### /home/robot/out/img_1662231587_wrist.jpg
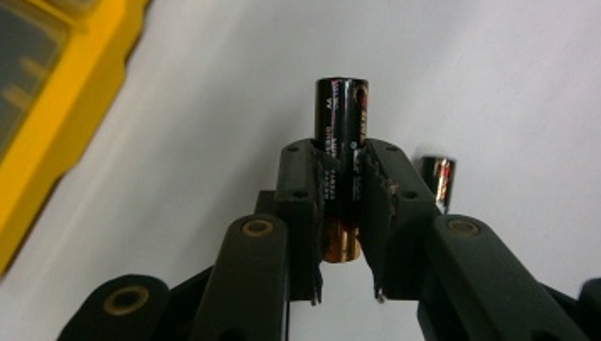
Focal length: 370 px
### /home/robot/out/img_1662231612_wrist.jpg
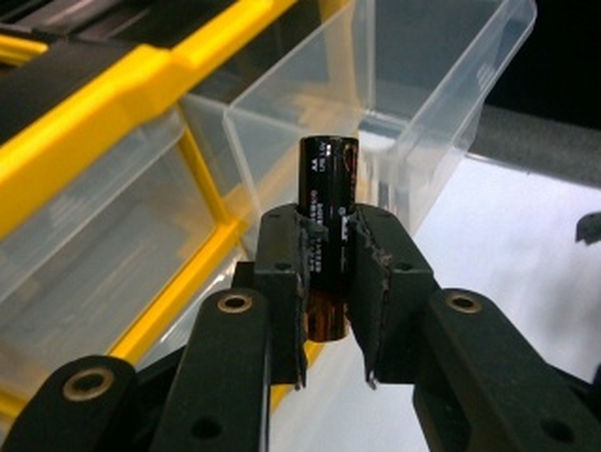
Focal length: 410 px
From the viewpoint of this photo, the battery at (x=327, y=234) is 9.5 cm away.
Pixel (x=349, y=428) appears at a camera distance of 34.6 cm.
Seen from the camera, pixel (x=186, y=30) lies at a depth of 17.2 cm.
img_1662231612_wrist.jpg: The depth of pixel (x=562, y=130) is 125.4 cm.
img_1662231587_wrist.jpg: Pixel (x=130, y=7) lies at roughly 15.7 cm from the camera.
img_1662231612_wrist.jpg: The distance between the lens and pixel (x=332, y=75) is 21.2 cm.
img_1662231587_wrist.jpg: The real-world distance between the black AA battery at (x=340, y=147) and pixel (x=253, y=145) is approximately 8.5 cm.
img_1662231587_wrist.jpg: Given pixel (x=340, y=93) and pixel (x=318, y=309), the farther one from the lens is pixel (x=318, y=309).
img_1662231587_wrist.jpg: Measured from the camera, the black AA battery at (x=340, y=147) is 9.0 cm away.
